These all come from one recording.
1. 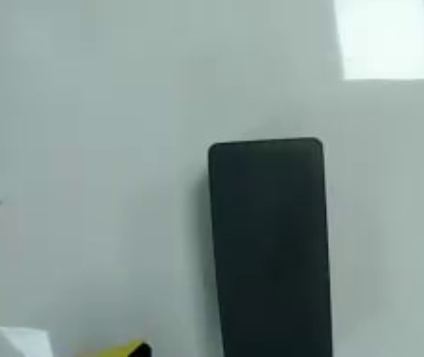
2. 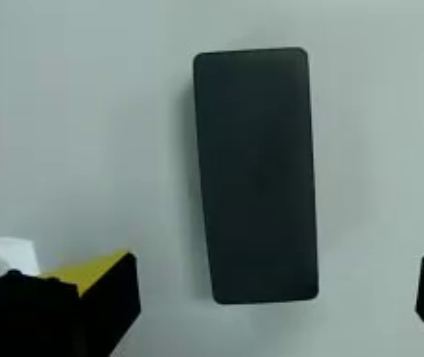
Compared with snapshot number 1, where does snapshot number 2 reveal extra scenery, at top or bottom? bottom
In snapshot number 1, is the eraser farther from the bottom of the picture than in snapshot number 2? no
